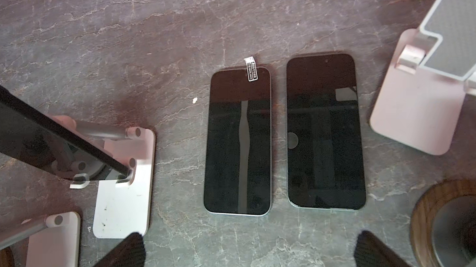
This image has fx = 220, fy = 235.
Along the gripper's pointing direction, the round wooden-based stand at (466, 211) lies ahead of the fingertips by 0.063 m.
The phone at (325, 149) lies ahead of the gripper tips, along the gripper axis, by 0.116 m.
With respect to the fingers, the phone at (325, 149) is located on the right.
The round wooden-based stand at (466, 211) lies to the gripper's right.
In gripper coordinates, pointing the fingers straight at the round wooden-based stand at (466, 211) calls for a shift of 0.178 m right and 0.052 m down.
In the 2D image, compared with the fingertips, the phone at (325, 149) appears higher.
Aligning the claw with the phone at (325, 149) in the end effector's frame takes 0.078 m right and 0.030 m down.
